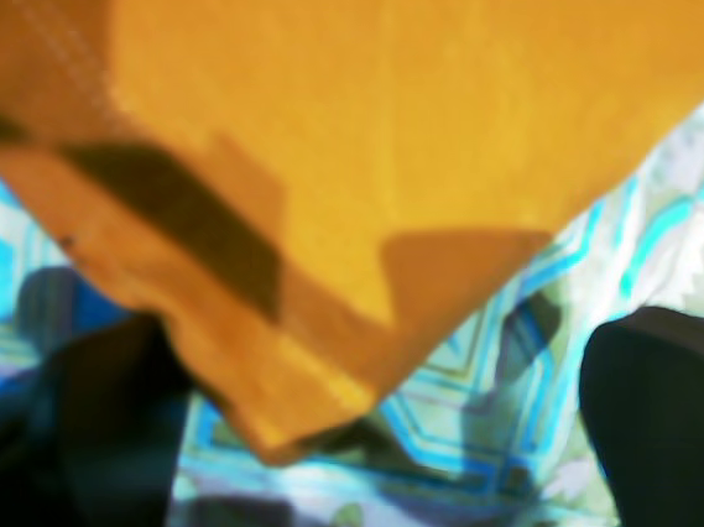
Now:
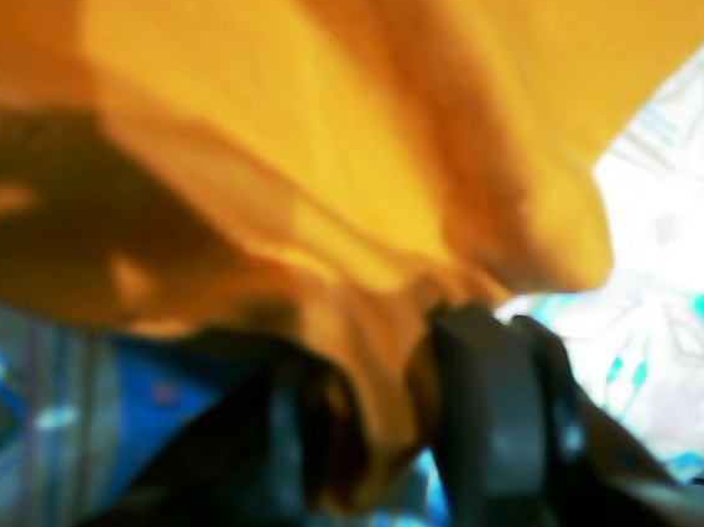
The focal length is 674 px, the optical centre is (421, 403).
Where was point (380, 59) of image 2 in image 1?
out of view
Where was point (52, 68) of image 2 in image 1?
out of view
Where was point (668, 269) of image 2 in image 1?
out of view
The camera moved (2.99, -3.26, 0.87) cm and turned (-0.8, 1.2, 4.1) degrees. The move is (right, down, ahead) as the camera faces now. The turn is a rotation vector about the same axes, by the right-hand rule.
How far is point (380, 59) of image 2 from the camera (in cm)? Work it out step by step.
Match in image 1: out of view, so can't triangulate
Depth by eye ≈ 9.1 cm
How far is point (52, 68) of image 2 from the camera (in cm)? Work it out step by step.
Match in image 1: out of view, so can't triangulate
Depth by eye ≈ 7.9 cm
